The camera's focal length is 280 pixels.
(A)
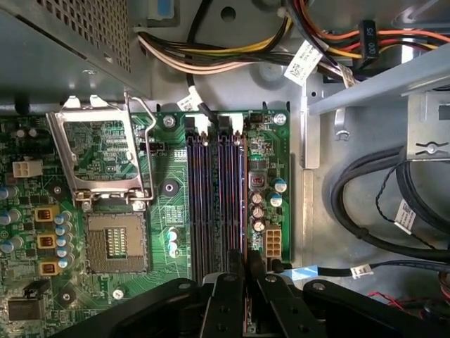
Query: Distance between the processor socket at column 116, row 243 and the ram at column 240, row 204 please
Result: 8.9 centimeters.
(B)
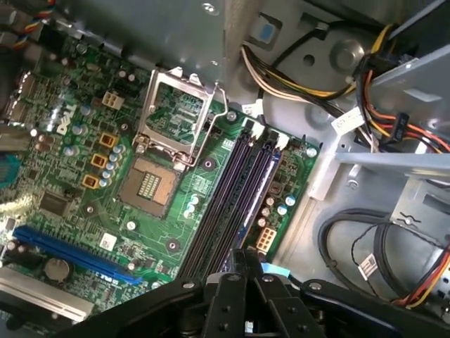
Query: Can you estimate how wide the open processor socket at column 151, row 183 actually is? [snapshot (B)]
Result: 4.0 centimeters.
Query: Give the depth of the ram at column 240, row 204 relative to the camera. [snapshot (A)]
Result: 17.8 centimeters.
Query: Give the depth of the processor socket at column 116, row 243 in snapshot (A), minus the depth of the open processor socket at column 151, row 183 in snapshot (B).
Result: -4.2 centimeters.
